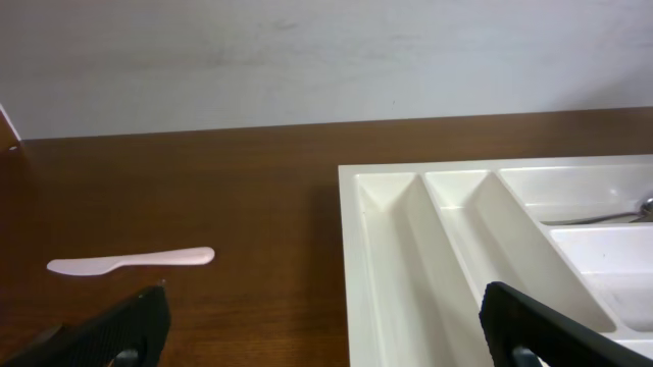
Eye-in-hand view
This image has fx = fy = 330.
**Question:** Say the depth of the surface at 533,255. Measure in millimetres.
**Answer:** About 275 mm from the camera.

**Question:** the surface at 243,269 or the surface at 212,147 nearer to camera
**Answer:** The surface at 243,269.

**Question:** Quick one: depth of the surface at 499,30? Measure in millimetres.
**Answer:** It's roughly 548 mm from the lens.

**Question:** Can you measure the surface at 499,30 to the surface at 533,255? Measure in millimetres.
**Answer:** 434 mm or so.

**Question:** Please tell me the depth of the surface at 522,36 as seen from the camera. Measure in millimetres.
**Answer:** That's 554 mm.

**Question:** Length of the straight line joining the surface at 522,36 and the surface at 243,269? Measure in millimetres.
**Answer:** They're about 578 mm apart.

